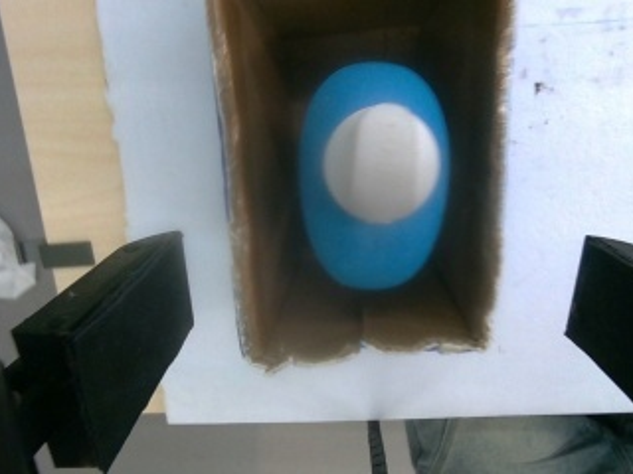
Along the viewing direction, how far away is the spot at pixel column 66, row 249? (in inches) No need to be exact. around 14in
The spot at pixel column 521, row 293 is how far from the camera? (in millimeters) around 320mm
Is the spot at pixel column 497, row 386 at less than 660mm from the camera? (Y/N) Y
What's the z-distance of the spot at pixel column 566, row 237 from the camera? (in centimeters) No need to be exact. around 31cm
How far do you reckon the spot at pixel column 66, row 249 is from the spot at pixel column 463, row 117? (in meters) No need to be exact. around 0.33m
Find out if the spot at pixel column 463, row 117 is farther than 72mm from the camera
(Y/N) Y
